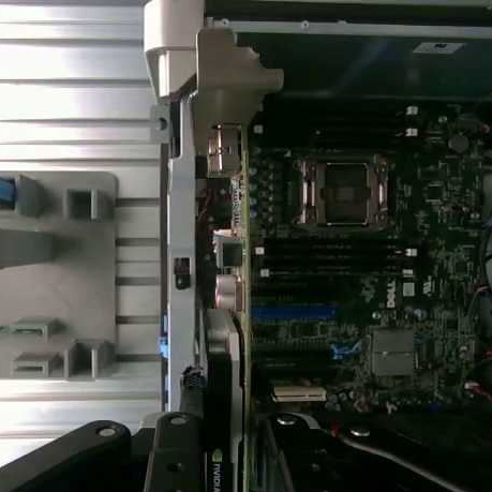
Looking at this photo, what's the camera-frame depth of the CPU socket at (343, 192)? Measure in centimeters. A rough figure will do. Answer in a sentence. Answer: The estimated depth of the CPU socket at (343, 192) from the camera is 41 cm.
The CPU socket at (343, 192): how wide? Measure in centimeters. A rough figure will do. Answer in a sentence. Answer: The CPU socket at (343, 192) measures 9 cm across.
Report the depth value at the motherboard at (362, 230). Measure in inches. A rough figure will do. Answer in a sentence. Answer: The range from the camera to the motherboard at (362, 230) is 16 in.
